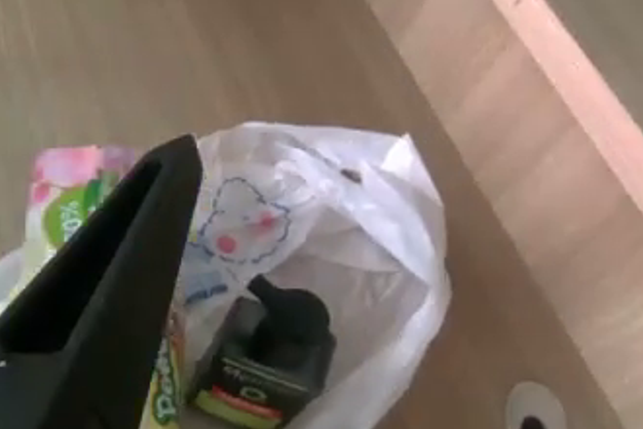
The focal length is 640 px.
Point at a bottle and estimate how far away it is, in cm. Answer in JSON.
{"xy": [264, 353], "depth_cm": 32.2}
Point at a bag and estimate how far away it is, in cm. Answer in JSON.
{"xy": [341, 227], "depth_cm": 47.7}
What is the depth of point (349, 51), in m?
0.614
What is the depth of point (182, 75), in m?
0.527
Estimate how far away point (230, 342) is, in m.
0.324
